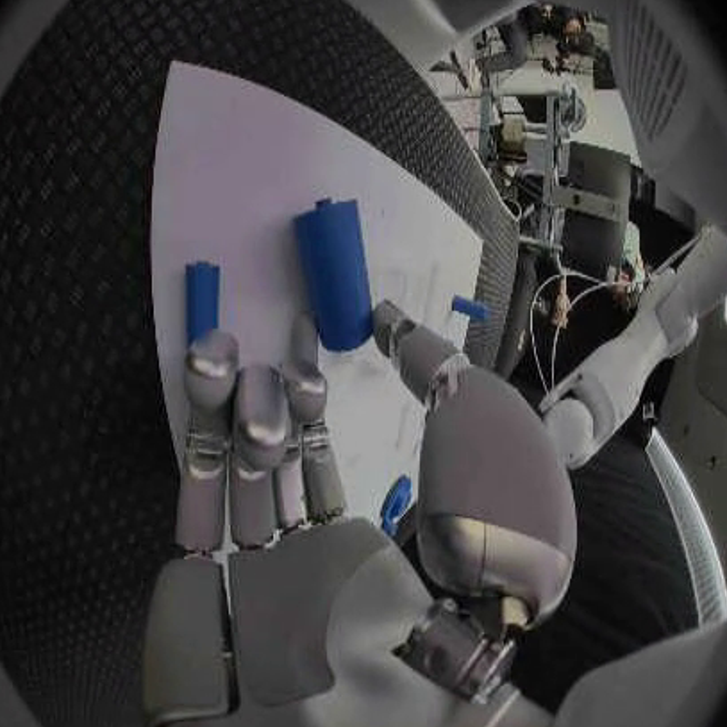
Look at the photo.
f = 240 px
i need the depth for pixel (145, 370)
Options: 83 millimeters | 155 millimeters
83 millimeters

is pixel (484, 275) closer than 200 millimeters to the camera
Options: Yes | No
No

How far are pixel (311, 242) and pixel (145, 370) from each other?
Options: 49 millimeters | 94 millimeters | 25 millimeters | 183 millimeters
94 millimeters

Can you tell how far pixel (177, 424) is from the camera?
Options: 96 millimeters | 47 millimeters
96 millimeters

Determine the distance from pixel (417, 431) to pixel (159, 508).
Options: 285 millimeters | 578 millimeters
285 millimeters

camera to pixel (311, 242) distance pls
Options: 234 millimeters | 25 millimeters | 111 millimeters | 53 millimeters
111 millimeters

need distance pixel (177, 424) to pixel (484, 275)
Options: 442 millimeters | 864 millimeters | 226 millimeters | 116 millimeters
442 millimeters

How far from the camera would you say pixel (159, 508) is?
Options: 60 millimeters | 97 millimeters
97 millimeters

